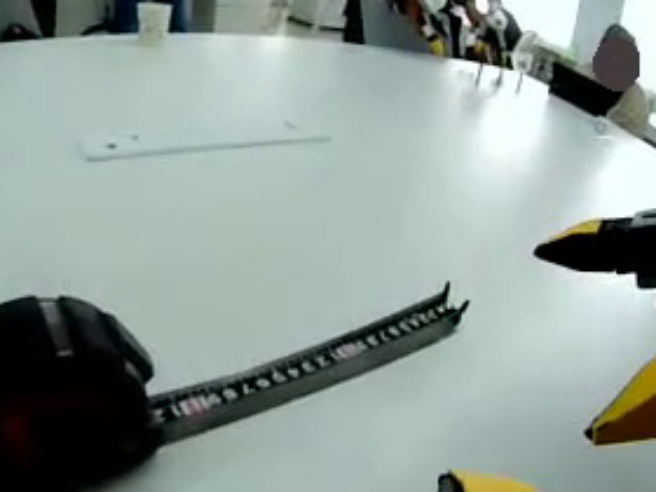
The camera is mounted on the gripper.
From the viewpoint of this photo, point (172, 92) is 63.6cm away.
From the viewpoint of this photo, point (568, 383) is 33.2cm away.
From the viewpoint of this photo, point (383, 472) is 23.4cm away.
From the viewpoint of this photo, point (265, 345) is 28.6cm away.
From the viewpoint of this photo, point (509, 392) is 31.0cm away.
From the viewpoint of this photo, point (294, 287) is 34.2cm away.
